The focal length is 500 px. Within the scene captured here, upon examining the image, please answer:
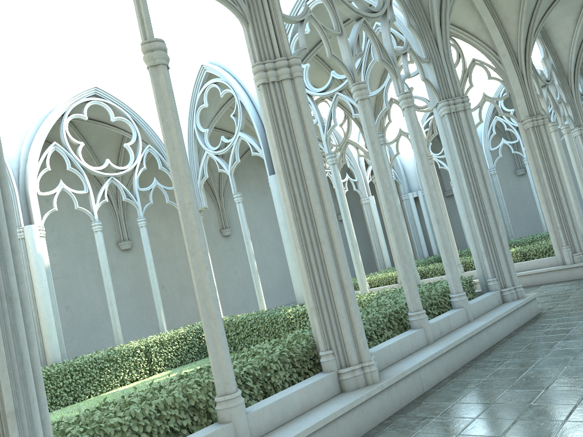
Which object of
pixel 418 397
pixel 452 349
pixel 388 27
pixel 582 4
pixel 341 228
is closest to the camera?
pixel 418 397

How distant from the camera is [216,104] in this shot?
1501 centimetres

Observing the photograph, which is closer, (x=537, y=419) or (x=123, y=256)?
(x=537, y=419)

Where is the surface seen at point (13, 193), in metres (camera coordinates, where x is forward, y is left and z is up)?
(11.52, 6.35, 0.57)

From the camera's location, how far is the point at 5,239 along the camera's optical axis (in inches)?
130

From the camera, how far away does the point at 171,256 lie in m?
19.0

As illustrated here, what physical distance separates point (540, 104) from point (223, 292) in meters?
13.1

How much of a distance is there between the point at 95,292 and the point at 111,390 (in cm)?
627

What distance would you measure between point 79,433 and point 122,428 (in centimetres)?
33

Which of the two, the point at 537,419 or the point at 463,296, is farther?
the point at 463,296

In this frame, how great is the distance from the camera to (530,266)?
12.9 metres

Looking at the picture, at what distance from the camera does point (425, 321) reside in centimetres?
672

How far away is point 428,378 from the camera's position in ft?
19.6

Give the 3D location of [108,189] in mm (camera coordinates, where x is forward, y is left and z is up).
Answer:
(17455, 6328, 1014)

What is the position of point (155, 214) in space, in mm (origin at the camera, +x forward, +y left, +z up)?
(18976, 5125, 160)

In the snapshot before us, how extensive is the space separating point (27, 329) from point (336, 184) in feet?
27.6

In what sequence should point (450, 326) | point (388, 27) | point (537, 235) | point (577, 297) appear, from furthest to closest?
point (537, 235), point (577, 297), point (388, 27), point (450, 326)

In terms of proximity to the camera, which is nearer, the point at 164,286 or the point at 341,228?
the point at 164,286

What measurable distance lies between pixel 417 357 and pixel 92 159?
45.6ft

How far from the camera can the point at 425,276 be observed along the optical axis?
1603cm

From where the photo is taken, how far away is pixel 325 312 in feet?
17.7

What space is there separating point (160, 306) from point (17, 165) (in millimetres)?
4943

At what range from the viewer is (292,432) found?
434cm
